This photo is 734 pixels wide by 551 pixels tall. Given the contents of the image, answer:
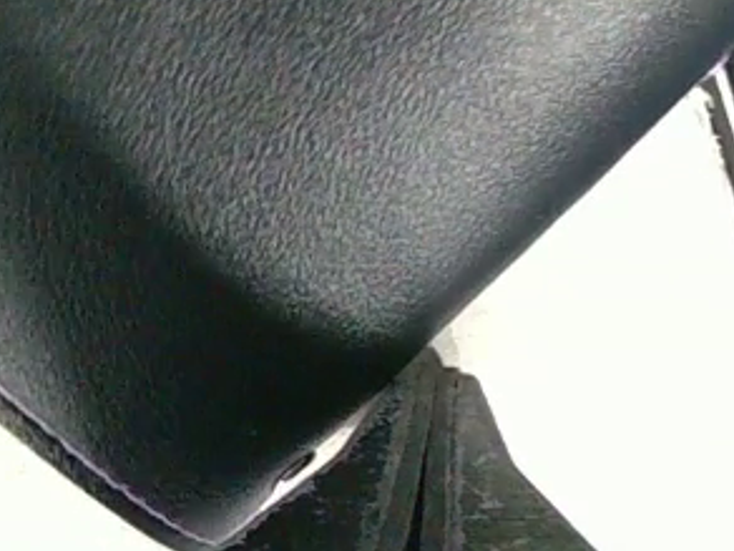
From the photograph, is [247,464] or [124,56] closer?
[124,56]

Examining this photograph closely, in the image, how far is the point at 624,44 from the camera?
0.120m

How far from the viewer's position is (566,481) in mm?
165

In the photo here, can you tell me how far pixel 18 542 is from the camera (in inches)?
5.84

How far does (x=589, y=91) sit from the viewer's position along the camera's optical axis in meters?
0.122

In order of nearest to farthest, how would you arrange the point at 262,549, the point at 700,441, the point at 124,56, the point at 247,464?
1. the point at 262,549
2. the point at 124,56
3. the point at 247,464
4. the point at 700,441

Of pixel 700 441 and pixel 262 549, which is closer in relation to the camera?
pixel 262 549

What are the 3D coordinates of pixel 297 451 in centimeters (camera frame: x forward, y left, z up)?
(13.2, 0.8, -2.1)

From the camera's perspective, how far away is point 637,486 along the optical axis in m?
0.169

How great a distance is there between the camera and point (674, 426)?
166 millimetres

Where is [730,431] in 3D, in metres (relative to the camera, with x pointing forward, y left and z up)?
(0.169, -0.058, -0.025)

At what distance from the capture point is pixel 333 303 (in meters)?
0.125

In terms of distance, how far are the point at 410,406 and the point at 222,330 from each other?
2.3cm

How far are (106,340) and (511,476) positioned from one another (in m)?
0.047

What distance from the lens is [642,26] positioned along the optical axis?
120 millimetres

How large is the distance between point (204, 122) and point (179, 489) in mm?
44

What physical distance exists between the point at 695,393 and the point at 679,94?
0.056 m

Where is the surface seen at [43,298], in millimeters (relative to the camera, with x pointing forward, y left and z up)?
(118, 33, -2)

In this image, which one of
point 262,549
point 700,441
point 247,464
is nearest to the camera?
point 262,549

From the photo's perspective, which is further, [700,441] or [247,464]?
[700,441]

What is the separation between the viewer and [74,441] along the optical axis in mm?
125

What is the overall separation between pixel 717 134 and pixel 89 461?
0.305 feet
